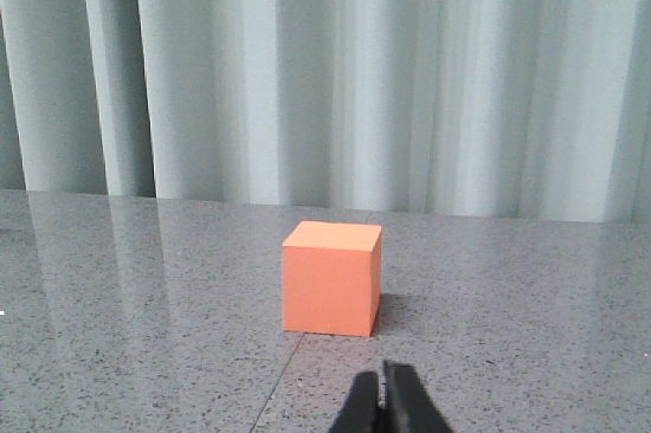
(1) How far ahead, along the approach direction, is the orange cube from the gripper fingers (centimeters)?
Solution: 25.6cm.
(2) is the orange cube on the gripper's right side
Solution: No.
